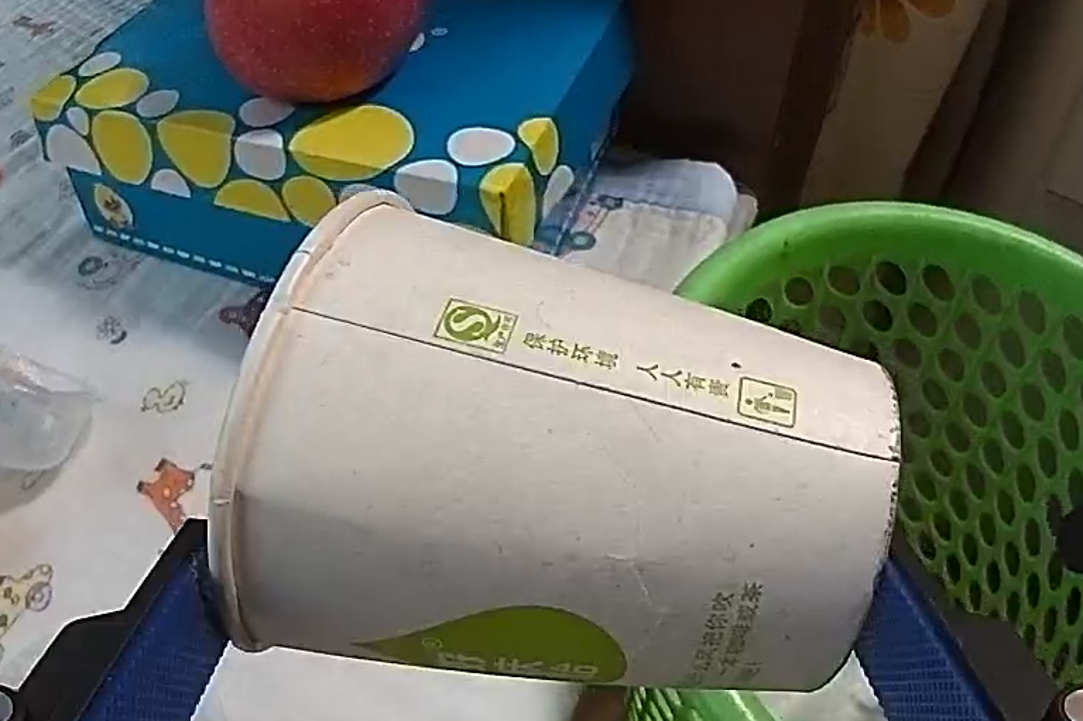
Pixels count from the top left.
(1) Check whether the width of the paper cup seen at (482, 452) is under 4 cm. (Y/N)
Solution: N.
